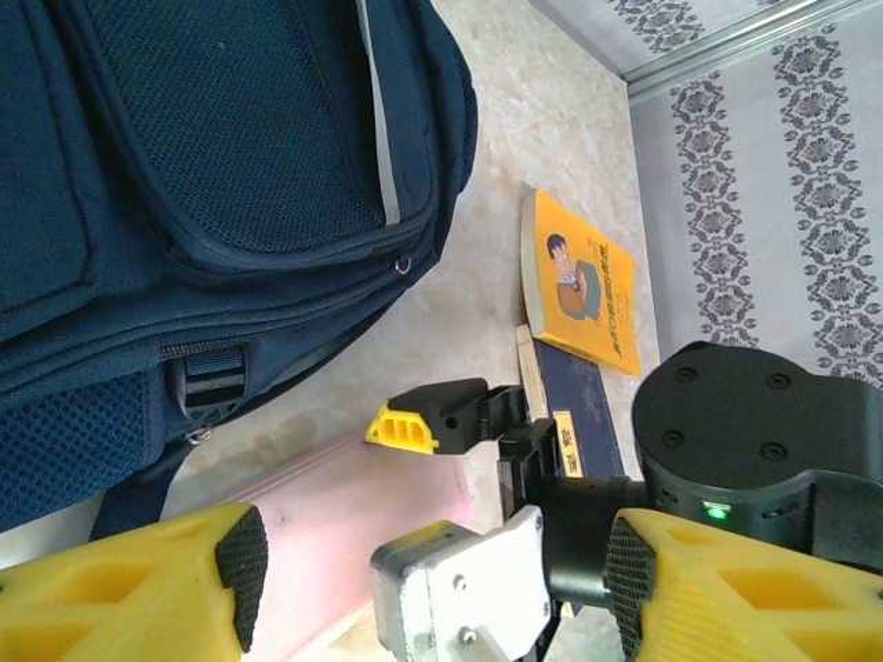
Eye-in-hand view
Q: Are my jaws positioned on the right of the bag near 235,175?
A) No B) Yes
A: B)
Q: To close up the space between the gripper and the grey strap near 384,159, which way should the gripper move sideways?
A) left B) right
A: A)
